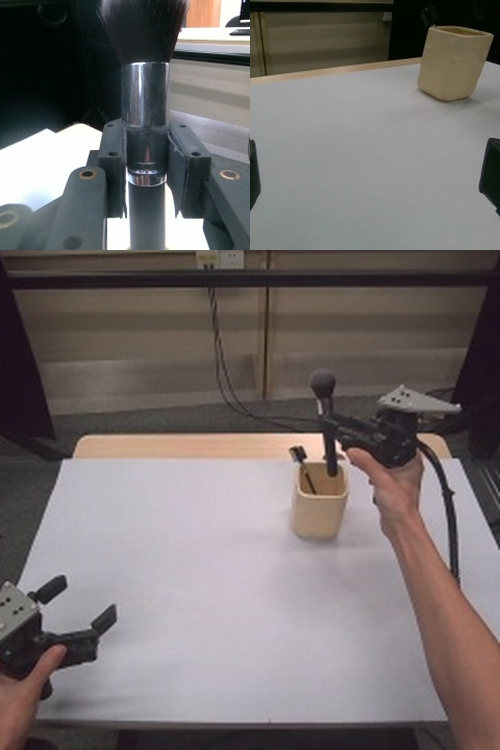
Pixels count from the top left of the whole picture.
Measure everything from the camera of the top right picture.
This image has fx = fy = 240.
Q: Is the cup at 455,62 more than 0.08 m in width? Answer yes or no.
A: Yes
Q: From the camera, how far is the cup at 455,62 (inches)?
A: 14.6
